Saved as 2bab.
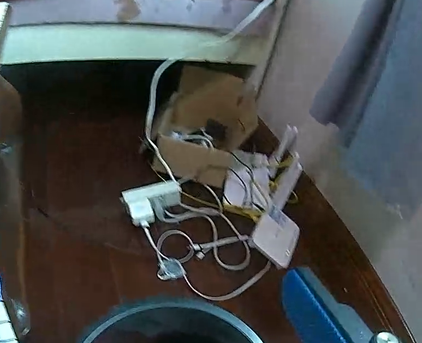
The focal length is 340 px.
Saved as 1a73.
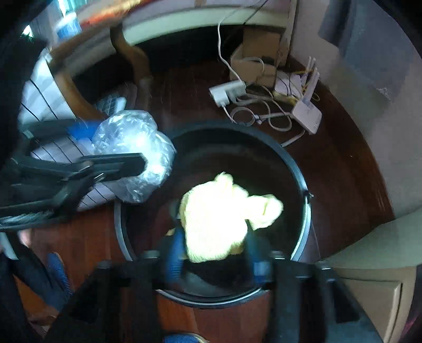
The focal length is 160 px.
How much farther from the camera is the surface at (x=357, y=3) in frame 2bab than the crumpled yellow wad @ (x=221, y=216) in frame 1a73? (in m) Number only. 0.578
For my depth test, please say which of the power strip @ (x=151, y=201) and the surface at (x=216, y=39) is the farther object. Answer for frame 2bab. surface at (x=216, y=39)
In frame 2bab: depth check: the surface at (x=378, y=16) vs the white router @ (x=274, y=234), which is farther white router @ (x=274, y=234)
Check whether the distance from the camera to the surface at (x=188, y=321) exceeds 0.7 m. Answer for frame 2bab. no
